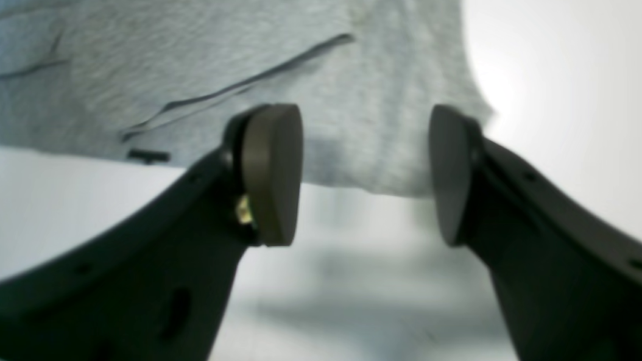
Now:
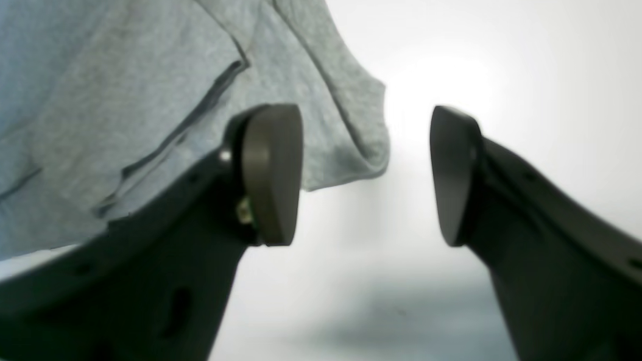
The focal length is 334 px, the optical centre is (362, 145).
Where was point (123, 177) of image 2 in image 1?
[164, 109]
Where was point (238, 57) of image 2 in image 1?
[349, 29]
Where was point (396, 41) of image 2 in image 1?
[532, 77]
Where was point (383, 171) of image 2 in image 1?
hidden
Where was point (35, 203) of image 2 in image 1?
[44, 99]
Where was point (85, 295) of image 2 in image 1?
on the gripper
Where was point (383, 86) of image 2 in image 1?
[500, 119]
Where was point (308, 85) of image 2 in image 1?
[422, 91]
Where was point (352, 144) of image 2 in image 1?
hidden
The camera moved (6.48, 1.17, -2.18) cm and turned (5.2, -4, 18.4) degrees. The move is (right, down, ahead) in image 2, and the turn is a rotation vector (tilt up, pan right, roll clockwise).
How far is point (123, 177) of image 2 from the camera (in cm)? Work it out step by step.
Match in image 1: (164, 109)
Lens distortion: small
Without the rotation = (164, 109) rotated by (-5.2, 4, -18.4) degrees = (197, 198)
Parallax in x = 197 − 123 = 74 px
Pixels from centre = 197 − 362 = -165 px
Depth = (focal length × move right − pixels from centre × move ahead) / parallax = (334 × 6.48 − (-165) × (-2.18)) / 74 = (2164.32 − 359.7) / 74 = 1804.62 / 74 = 24.4 cm
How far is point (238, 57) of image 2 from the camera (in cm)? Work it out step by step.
Match in image 1: (349, 29)
Lens distortion: small
Without the rotation = (349, 29) rotated by (-5.2, 4, -18.4) degrees = (342, 68)
Parallax in x = 342 − 238 = 104 px
Pixels from centre = 342 − 362 = -20 px
Depth = (focal length × move right − pixels from centre × move ahead) / parallax = (334 × 6.48 − (-20) × (-2.18)) / 104 = (2164.32 − 43.6) / 104 = 2120.72 / 104 = 20.4 cm
